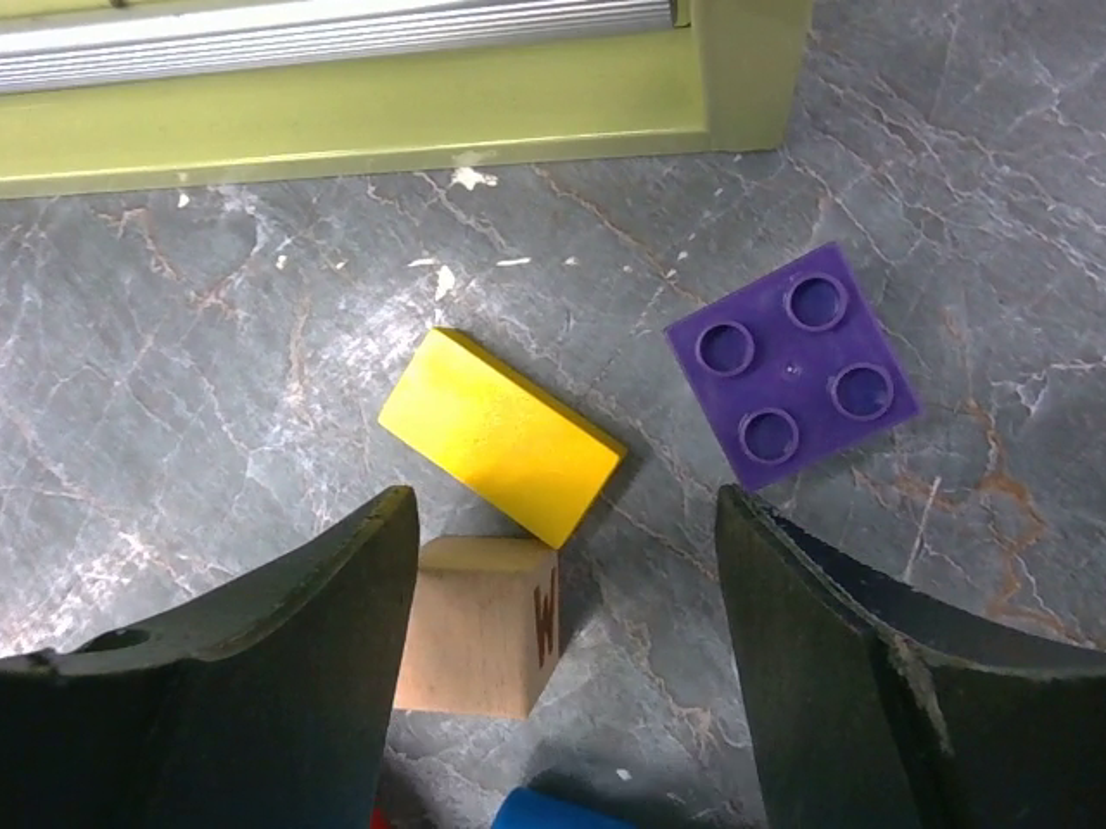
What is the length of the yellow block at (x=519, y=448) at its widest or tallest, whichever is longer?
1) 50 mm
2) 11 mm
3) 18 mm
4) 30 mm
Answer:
1
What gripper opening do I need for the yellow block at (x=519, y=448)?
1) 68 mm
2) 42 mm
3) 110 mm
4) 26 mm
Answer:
4
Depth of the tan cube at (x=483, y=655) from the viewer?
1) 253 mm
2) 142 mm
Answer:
2
